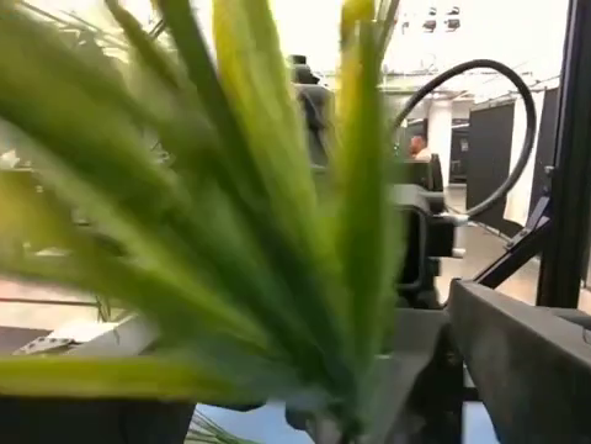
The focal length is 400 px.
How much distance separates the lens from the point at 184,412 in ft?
0.276

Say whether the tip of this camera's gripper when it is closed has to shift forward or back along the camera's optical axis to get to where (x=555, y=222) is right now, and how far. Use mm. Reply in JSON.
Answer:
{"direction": "forward", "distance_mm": 369}

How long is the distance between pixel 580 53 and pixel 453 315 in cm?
47.7

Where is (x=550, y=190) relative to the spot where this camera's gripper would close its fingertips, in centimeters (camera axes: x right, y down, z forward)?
(29.7, -5.8, 36.6)

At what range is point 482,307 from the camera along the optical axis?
0.089 m

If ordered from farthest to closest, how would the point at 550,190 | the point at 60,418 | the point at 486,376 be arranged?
the point at 550,190 > the point at 486,376 > the point at 60,418

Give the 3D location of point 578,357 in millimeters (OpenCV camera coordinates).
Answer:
(46, 22, 63)

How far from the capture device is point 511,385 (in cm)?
8.0

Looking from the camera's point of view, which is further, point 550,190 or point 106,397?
point 550,190

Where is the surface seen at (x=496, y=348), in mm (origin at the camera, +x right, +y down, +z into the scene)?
(43, 27, 84)

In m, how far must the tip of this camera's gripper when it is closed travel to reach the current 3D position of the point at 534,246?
0.484

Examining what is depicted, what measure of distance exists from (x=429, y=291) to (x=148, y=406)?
0.165 m

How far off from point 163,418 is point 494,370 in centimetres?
6.9

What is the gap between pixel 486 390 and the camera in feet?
0.289

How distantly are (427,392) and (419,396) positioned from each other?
0.035 ft

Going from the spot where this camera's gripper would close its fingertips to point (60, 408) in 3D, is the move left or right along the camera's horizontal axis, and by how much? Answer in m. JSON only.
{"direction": "left", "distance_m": 0.039}

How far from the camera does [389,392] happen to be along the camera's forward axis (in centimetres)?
13.7

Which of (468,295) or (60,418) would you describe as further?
(468,295)

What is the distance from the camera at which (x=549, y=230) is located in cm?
48.4

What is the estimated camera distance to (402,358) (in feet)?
0.512

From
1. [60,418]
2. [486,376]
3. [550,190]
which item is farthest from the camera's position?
[550,190]

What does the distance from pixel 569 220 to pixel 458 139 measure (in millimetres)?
3553

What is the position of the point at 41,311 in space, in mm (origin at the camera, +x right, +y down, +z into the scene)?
(-1800, 633, 2809)

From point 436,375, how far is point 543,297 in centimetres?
42.3

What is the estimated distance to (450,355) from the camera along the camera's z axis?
0.537 ft

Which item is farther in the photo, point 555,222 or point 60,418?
point 555,222

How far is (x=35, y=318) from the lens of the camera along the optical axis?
2692 mm
